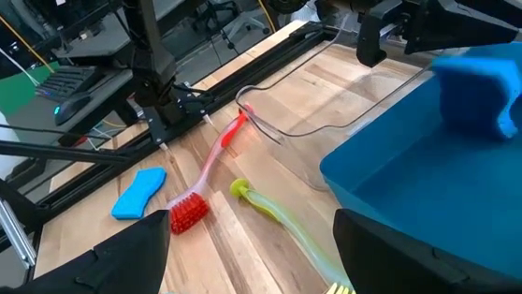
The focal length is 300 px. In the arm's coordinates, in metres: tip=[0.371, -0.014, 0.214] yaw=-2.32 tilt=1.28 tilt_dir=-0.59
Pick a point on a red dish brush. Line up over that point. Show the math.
Red dish brush: pixel (188, 206)
Spot straight below the gripper: below the picture
Gap right in the picture ≈ -0.173 m
Gap up in the picture ≈ 0.231 m
Picture right, in the arm's axes = (cos(yaw), sin(yaw)) = (cos(-2.32), sin(-2.32)) = (-0.681, -0.732)
Picture up, in the arm's axes = (-sin(yaw), cos(yaw)) = (0.732, -0.681)
Move = gap right × picture right + gap up × picture up = -0.173 × (-0.681, -0.732) + 0.231 × (0.732, -0.681) = (0.287, -0.031) m
New position = tip + move = (0.371, -0.014) + (0.287, -0.031) = (0.658, -0.045) m
Distance to move = √(0.287² + (-0.031)²) = 0.289 m
Lined up before the move (within 0.02 m)? 0.289 ≥ 0.02, so no
